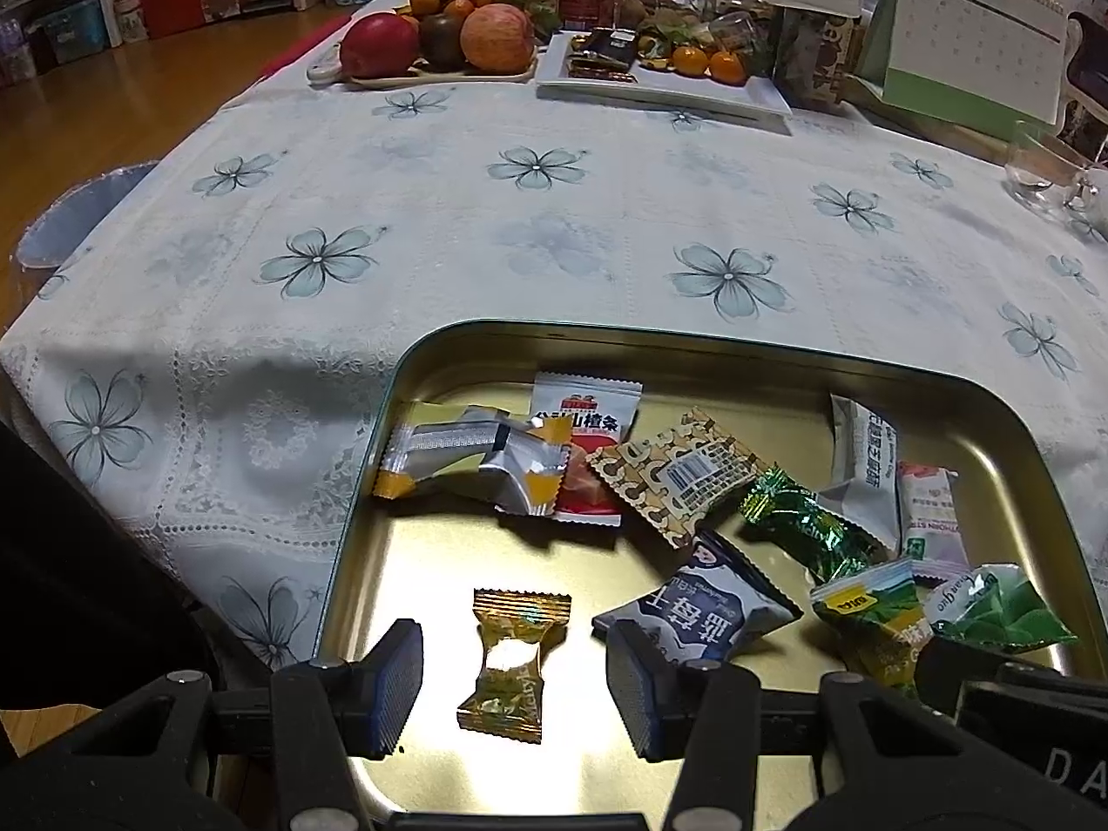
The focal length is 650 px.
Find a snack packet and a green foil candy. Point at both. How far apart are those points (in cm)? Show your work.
Snack packet: at (514, 620), depth ≈ 22.2 cm
Green foil candy: at (785, 514), depth ≈ 24.7 cm
Offset in the image plane ≈ 11.4 cm
Depth offset = 24.7 - 22.2 = 2.5 cm
Distance = √(offset in the image plane² + depth offset²) = √(11.4² + 2.5²) = 11.7 cm
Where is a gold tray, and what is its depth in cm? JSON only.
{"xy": [417, 561], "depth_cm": 24.8}
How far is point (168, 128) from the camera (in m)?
1.313
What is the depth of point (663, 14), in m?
0.686
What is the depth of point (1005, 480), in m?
0.265
